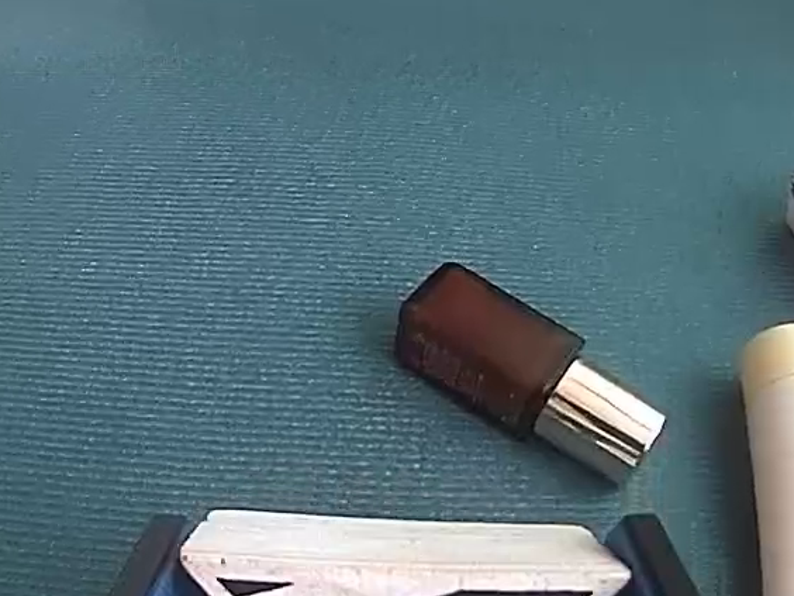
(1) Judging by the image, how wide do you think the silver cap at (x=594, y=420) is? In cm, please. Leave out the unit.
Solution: 2.3
